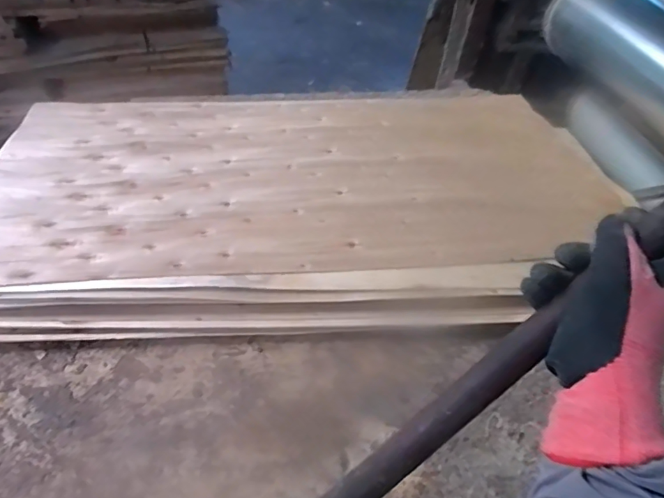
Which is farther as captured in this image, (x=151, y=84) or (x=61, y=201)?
(x=151, y=84)

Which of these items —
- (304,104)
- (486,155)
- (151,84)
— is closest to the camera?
(486,155)

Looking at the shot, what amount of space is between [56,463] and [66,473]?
2.0 cm

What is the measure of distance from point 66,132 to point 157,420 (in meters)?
0.714

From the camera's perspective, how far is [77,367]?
63.0 centimetres

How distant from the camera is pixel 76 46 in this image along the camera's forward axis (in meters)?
1.600

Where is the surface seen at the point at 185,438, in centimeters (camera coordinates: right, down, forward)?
(-19.4, 24.7, 58.3)

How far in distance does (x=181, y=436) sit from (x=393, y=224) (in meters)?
0.492

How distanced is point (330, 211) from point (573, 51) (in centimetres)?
91.8

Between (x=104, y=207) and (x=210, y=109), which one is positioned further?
(x=210, y=109)

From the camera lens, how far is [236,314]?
0.710 m

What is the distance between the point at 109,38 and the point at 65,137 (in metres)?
0.926

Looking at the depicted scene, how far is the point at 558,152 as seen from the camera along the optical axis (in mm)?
1143

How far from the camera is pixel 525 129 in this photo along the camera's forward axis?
1.214 metres

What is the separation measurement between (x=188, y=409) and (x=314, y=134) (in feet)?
2.115

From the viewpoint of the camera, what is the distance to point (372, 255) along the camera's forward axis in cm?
78.8

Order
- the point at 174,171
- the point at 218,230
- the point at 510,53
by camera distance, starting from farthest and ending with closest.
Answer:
the point at 510,53, the point at 174,171, the point at 218,230

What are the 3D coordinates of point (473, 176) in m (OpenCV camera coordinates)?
(0.283, -0.148, 0.964)

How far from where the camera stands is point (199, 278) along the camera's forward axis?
70.0 cm

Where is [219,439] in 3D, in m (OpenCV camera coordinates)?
(-0.150, 0.249, 0.590)

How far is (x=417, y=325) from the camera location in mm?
722

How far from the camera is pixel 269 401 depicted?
63.8cm
